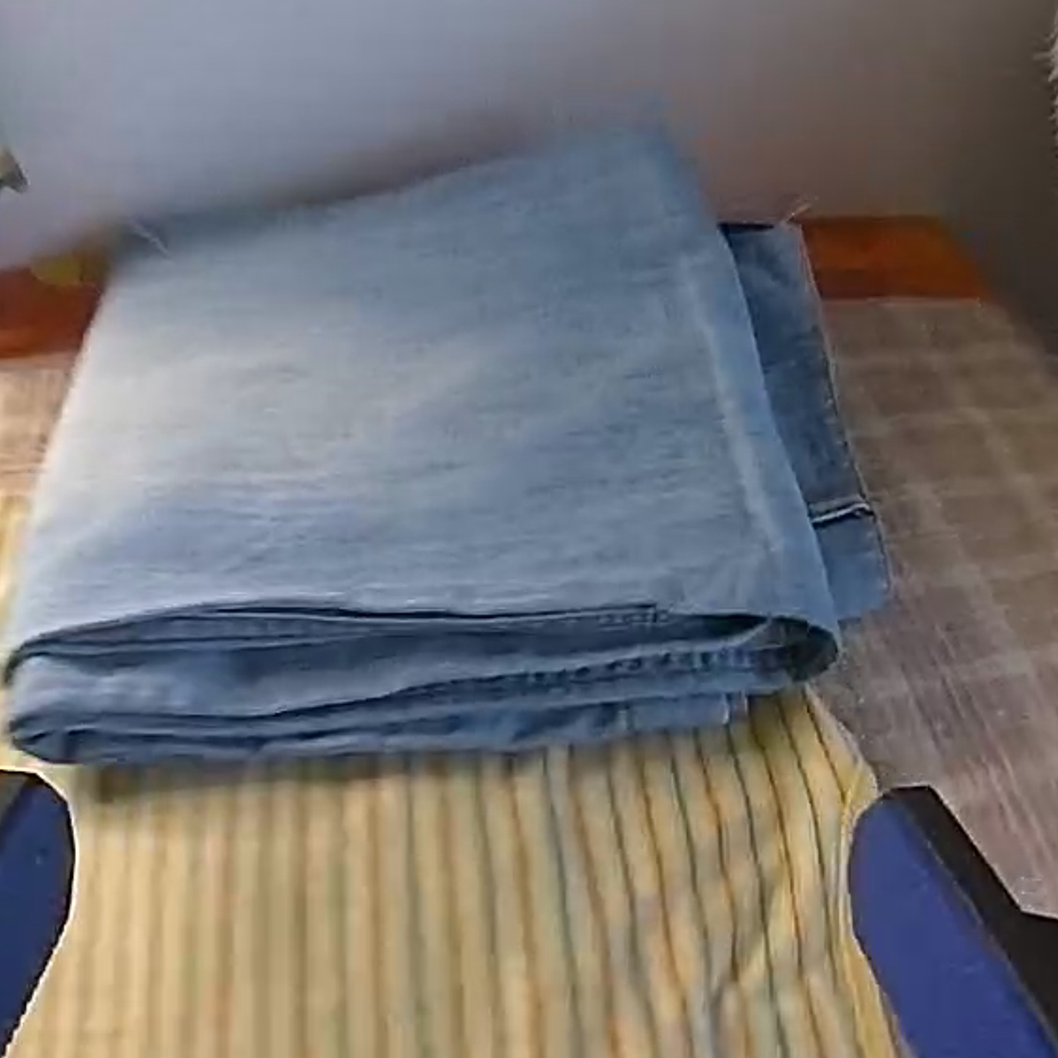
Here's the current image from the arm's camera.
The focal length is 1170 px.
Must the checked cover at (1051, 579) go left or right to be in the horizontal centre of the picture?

left

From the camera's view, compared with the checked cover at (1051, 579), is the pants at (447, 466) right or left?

left

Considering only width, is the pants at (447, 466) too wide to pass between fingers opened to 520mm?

nope

